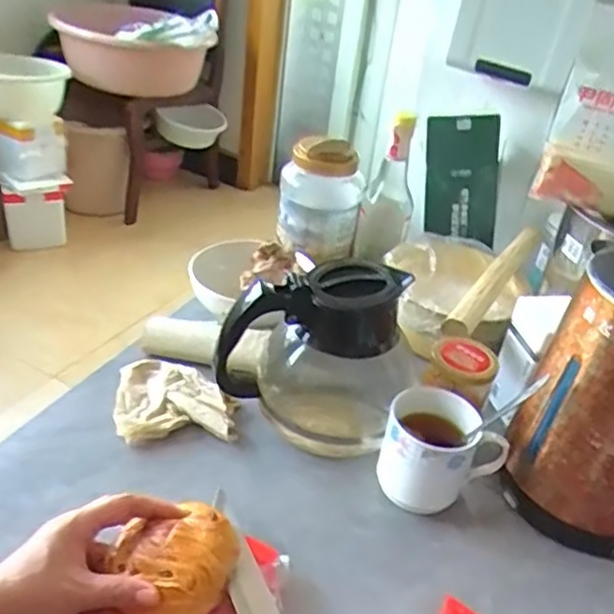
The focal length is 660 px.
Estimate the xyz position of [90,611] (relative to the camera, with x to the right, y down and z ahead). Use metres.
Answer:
(-0.147, 0.207, 0.445)

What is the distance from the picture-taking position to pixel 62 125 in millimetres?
1568

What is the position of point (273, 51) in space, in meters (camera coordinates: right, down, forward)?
(-0.118, -0.909, 2.339)

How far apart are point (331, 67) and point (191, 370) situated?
187.4 cm

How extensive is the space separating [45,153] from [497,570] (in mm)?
1468

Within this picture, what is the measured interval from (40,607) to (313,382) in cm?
30.3

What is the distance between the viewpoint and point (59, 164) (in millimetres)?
1734

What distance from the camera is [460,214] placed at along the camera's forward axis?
89.3 centimetres

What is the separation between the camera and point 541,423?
55.4cm

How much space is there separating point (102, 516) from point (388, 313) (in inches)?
11.01

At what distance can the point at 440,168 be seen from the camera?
2.903 feet

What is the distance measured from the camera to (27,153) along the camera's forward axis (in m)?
1.586

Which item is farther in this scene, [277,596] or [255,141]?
[255,141]

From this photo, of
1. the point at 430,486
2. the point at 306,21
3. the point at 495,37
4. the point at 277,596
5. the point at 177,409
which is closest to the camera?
the point at 277,596

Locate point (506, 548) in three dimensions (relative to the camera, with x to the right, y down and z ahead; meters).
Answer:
(0.173, 0.209, 0.567)

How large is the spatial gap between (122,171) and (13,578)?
1.727 meters

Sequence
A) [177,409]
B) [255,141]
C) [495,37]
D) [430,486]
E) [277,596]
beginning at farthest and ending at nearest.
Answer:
[255,141], [495,37], [177,409], [430,486], [277,596]

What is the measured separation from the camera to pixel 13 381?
1576mm

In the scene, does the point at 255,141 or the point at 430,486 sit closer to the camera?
the point at 430,486

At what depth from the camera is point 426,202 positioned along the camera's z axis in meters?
0.921

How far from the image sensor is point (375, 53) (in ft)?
7.062

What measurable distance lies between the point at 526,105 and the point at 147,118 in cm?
132.7
